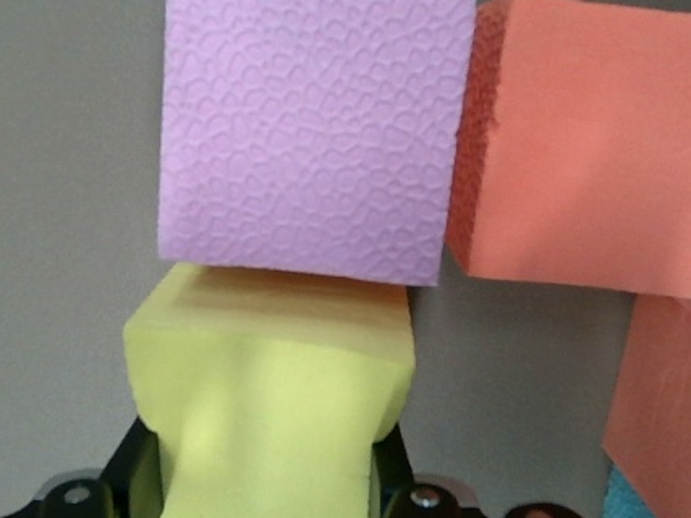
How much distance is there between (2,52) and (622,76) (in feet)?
0.547

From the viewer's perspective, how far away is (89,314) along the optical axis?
0.201 m

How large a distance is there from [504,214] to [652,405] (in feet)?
0.311

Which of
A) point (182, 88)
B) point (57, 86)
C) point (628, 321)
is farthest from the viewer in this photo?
point (628, 321)

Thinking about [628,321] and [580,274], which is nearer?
[580,274]

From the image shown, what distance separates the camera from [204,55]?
0.120 meters

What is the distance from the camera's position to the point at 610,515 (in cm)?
21.9

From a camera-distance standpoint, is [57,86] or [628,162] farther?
[57,86]

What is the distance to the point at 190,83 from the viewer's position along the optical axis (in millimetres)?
121

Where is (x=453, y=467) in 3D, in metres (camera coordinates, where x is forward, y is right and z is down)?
(0.219, 0.036, 0.070)

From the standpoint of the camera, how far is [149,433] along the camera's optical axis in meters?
0.142

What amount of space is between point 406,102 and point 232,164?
0.122ft

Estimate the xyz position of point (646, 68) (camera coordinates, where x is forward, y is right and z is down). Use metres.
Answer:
(0.126, 0.060, -0.038)

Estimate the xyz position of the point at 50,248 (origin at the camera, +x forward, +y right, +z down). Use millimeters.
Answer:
(194, -94, -3)

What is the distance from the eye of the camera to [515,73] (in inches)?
4.94

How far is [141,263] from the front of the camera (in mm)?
196

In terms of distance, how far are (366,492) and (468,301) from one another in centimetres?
7.9

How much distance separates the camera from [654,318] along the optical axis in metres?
0.192

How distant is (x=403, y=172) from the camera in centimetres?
12.7

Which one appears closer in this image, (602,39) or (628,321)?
(602,39)

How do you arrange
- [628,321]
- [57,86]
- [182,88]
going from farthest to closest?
[628,321]
[57,86]
[182,88]

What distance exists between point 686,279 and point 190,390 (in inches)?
4.31

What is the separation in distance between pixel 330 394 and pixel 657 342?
109mm
